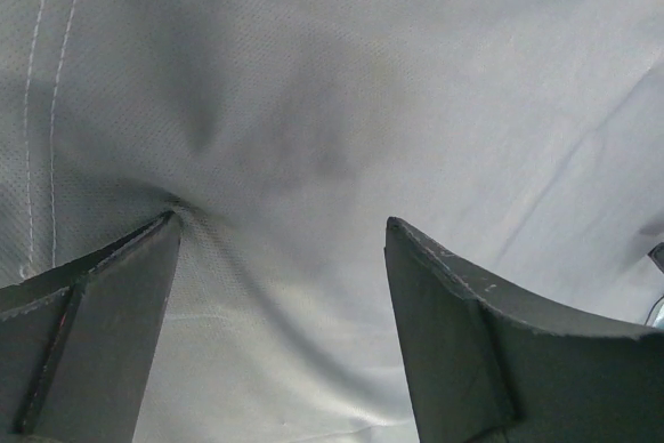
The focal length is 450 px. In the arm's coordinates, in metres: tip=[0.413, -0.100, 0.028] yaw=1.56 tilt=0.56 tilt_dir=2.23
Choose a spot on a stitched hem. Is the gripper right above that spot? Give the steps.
Stitched hem: at (49, 66)
Spot straight below the gripper: (261, 198)
Error right in the image: about -0.055 m
Error up in the image: about 0.057 m
Image right, in the arm's axes = (cos(yaw), sin(yaw)) = (cos(1.56), sin(1.56)) = (0.011, 1.000)
Image up, in the arm's axes = (-sin(yaw), cos(yaw)) = (-1.000, 0.011)
Move = error right * image right + error up * image up = -0.055 * (0.011, 1.000) + 0.057 * (-1.000, 0.011) = (-0.058, -0.054) m
Goal = tip + move = (0.413, -0.100) + (-0.058, -0.054) = (0.355, -0.154) m
Length of the move = sqrt((-0.058)^2 + (-0.054)^2) = 0.079 m
Lined up (within 0.02 m)? 0.079 >= 0.02, so no
